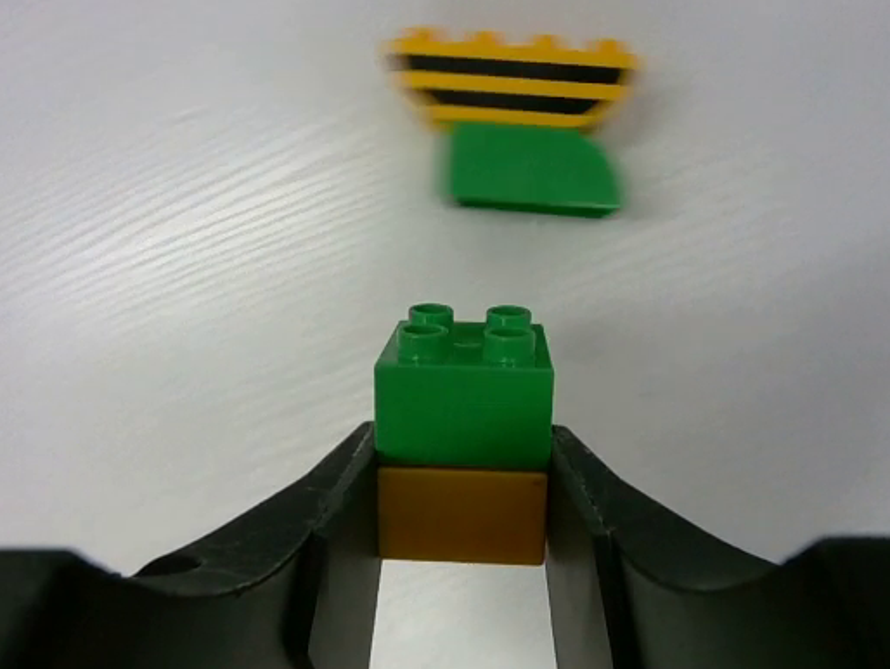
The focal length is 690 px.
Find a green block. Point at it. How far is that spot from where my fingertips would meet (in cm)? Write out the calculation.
Where the fingertips would meet: at (461, 439), depth ≈ 14.9 cm
Green block: at (461, 389), depth ≈ 12.1 cm
Forward = object depth - fingertip depth = 12.1 - 14.9 = -2.8 cm
Right of the fingertips ≈ 0.0 cm
Down from the fingertips ≈ -1.3 cm
Distance = √(forward² + right² + down²) = √((-2.8)² + 0.0² + (-1.3)²) = 3.1 cm
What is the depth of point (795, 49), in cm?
18.5
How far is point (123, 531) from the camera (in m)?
0.215
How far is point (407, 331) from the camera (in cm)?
12.8
